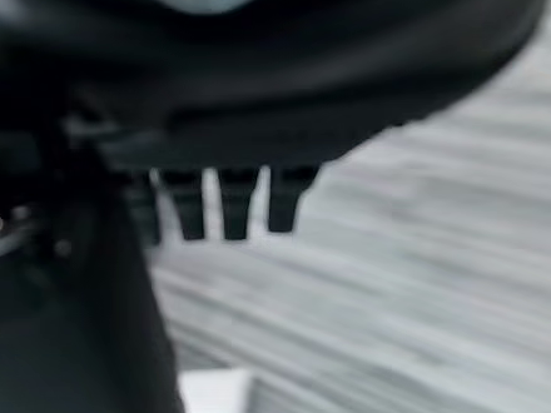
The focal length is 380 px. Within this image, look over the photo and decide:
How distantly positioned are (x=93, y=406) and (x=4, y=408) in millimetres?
15

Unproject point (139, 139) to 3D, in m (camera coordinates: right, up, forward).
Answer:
(-0.023, 0.011, 0.062)

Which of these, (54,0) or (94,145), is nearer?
(54,0)

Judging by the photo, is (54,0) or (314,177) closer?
(54,0)

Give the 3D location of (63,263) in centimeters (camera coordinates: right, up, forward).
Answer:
(-3.5, -0.9, 5.8)

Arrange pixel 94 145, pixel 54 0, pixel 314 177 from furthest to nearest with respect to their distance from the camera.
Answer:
pixel 314 177, pixel 94 145, pixel 54 0

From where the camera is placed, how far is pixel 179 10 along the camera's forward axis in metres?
0.045

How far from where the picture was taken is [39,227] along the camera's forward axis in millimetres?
57

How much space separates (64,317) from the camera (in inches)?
2.33

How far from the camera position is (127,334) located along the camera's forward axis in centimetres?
6.8

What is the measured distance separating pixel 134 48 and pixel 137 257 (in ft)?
0.138

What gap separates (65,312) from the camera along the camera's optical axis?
0.059m

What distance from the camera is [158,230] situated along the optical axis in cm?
12.5

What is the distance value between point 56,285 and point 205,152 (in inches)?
1.36

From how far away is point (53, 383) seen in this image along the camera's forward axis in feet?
0.198

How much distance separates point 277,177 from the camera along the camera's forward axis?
113mm

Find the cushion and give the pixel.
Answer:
[207, 411]
